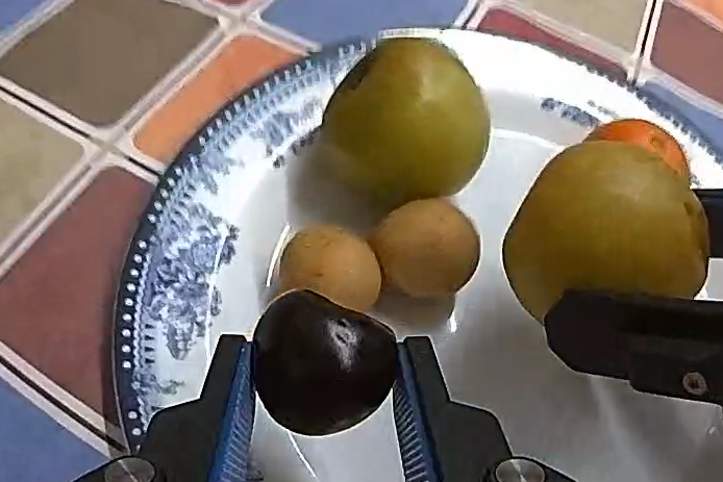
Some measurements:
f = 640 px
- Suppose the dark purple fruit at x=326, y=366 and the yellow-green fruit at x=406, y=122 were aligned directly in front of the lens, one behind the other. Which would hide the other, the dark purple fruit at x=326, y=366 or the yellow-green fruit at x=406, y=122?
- the dark purple fruit
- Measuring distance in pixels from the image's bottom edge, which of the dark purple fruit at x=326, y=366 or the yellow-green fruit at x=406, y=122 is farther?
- the yellow-green fruit
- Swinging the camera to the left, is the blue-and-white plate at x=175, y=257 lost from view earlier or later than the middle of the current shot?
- later
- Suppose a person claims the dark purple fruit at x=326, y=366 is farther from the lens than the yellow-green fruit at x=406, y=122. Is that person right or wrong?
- wrong
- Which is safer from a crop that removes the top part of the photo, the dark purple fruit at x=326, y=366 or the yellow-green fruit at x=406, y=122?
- the dark purple fruit
